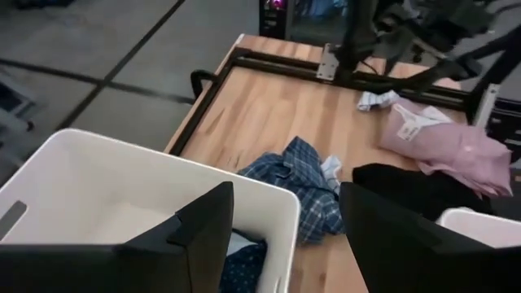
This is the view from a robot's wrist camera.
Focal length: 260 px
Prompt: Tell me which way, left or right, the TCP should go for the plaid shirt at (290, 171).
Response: right

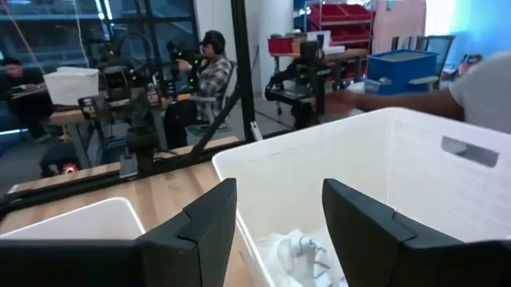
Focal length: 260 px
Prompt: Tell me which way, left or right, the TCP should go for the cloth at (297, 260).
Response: right

